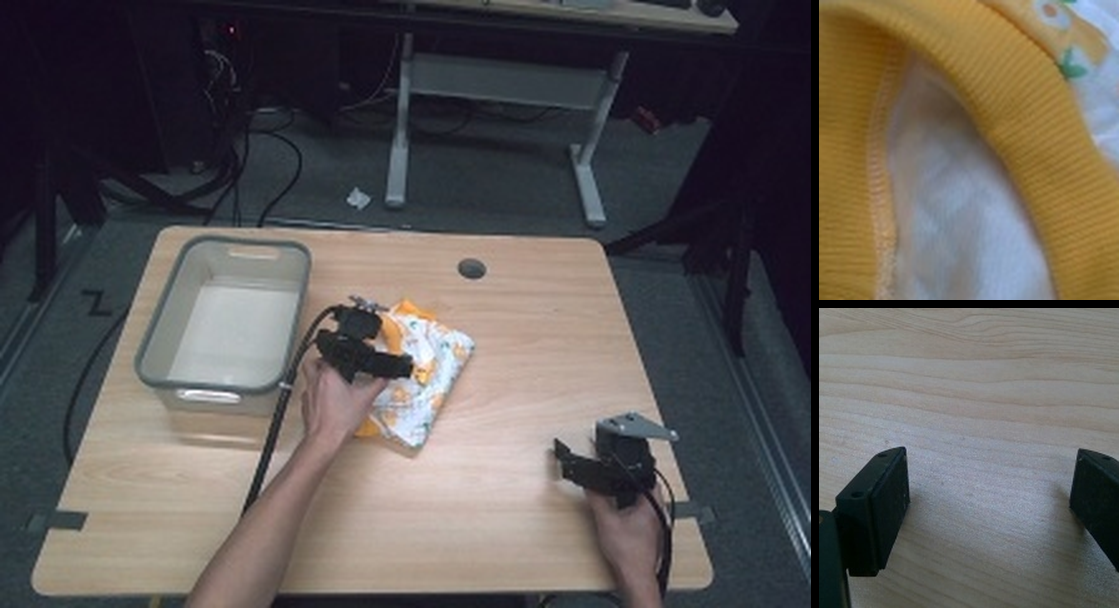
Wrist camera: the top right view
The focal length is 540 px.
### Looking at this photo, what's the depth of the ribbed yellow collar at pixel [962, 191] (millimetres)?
Looks like 117mm.

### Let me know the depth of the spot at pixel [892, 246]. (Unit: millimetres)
122mm.

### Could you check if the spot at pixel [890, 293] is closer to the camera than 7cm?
No

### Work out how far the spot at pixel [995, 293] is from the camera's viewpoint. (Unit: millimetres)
The depth is 106mm.

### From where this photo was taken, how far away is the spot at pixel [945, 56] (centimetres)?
Looks like 10.8cm.

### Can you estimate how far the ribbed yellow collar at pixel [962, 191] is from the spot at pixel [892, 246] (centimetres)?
Close to 2.1cm.

